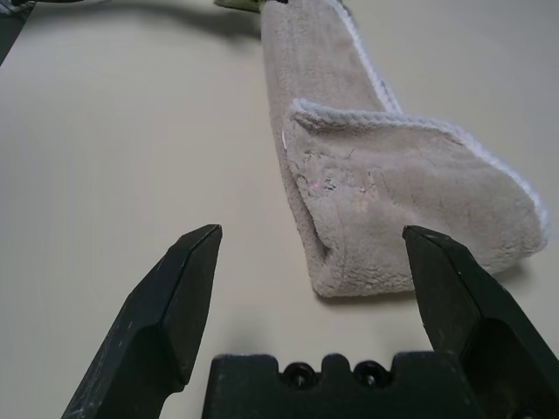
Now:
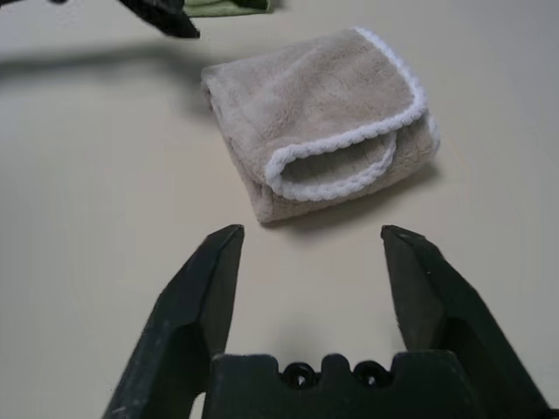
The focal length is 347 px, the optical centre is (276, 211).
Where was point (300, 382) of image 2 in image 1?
on the gripper
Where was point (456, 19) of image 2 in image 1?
[532, 85]
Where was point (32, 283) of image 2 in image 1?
[18, 282]
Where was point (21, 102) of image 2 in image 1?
[61, 65]
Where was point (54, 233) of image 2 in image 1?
[58, 226]
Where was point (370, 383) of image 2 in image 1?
on the gripper
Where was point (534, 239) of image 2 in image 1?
out of view
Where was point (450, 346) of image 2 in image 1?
on the gripper
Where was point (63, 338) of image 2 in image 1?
[35, 364]
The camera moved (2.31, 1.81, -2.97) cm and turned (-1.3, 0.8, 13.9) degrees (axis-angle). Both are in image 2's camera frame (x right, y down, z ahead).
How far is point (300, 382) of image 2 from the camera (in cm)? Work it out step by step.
Match in image 1: it moves with the camera, so can't triangulate
Depth ≈ 6.7 cm
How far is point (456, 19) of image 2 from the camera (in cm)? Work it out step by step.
Match in image 1: (532, 85)
Lens distortion: small
Corrected for the turn = (532, 85) rotated by (1.3, -0.8, -13.9) degrees = (489, 20)
Disparity in x = 489 - 456 = 33 px
Pixels from centre = 489 - 276 = 213 px
Depth = (focal length · move right - pixels from centre · move ahead) / disparity = (347 · 2.31 - 213 · (-2.97)) / 33 = (801.57 - (-632.61)) / 33 = 1434.18 / 33 = 43.5 cm
